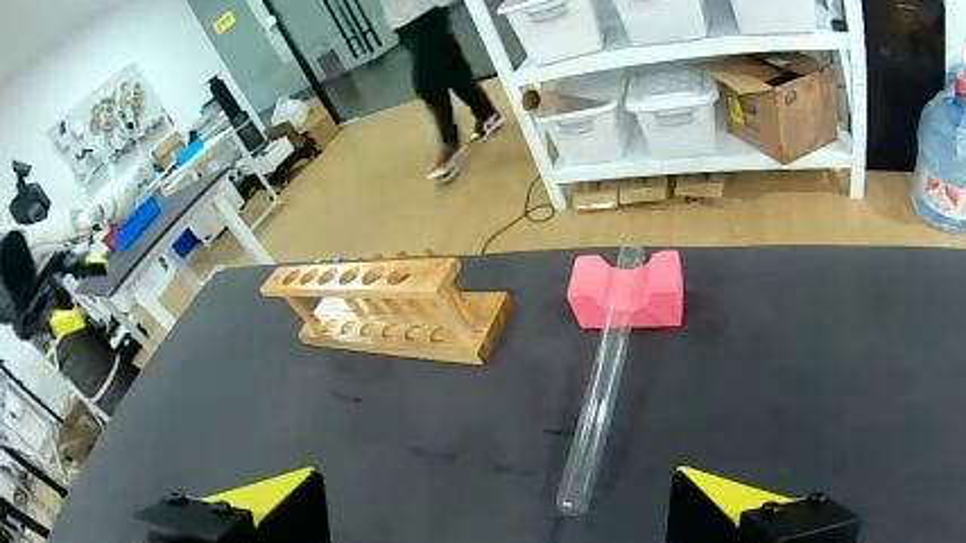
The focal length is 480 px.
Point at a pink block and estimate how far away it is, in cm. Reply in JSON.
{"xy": [650, 290], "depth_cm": 32.2}
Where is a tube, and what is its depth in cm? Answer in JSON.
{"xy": [591, 437], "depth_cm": 29.2}
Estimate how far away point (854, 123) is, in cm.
113.1
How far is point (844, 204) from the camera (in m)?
1.290
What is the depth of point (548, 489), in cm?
29.0
